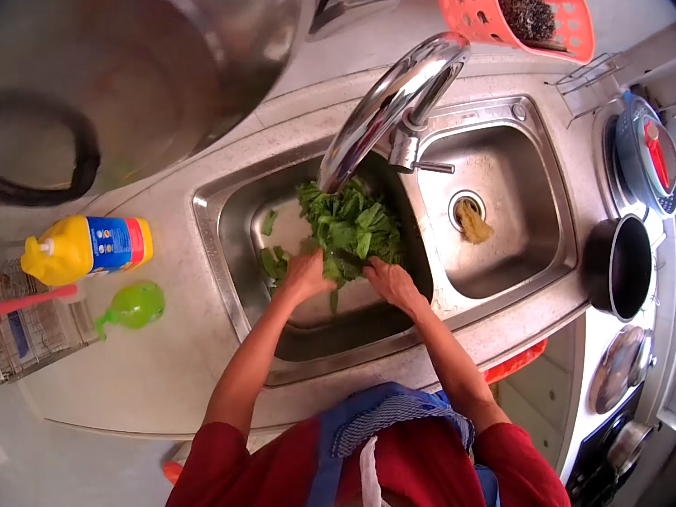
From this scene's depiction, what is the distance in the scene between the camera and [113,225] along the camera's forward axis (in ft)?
1.149

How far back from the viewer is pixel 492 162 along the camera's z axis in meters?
0.623

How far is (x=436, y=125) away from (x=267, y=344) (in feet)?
1.593

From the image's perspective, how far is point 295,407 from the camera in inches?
18.67

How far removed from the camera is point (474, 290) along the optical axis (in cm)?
64.4

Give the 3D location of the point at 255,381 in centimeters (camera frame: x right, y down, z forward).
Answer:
(-11.9, 18.7, 36.5)

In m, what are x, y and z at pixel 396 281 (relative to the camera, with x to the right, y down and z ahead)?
(0.096, 0.046, 0.449)

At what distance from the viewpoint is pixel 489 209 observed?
64.8 cm

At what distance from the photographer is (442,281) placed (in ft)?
1.637

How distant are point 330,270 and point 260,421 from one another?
1.138 feet

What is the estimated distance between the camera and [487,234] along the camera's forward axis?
0.624 metres

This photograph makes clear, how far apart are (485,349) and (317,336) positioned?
349 mm

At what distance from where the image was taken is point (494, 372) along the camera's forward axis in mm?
604

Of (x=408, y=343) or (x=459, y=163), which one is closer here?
(x=408, y=343)

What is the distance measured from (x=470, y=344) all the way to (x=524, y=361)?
0.308 m

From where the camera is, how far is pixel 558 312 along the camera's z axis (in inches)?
17.87

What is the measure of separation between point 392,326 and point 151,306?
0.487m

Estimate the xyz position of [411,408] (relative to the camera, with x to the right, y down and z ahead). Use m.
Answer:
(0.078, 0.160, 0.250)

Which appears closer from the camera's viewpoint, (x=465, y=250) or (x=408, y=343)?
(x=408, y=343)

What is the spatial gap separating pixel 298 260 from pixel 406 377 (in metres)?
0.290
